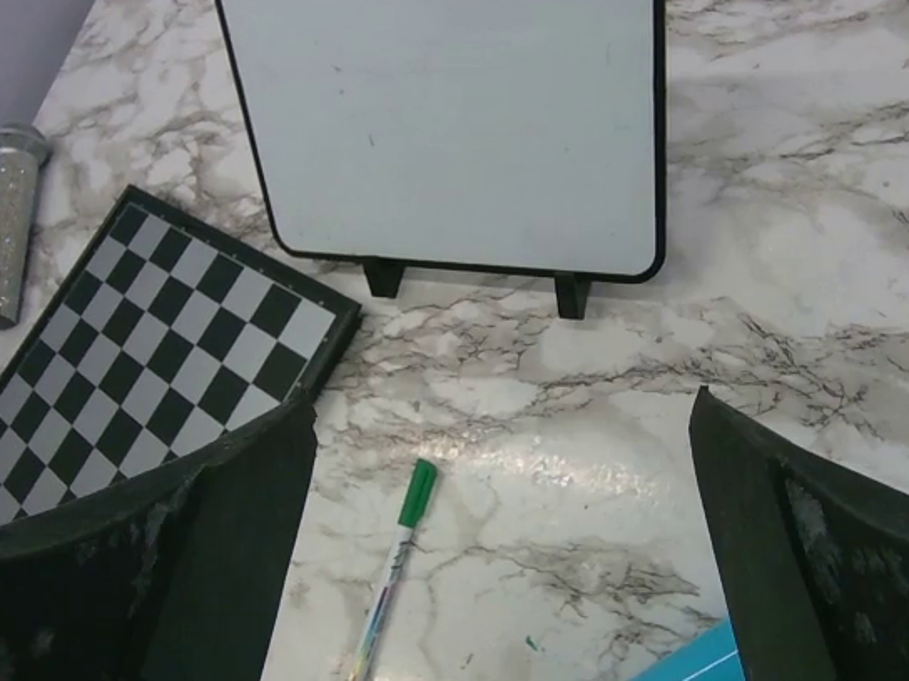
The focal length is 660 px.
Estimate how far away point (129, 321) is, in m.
0.538
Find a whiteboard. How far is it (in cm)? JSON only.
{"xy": [451, 82], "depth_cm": 37.9}
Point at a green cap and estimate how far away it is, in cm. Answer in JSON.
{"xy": [421, 483], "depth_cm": 40.7}
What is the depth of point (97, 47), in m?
0.754
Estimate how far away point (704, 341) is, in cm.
38.3
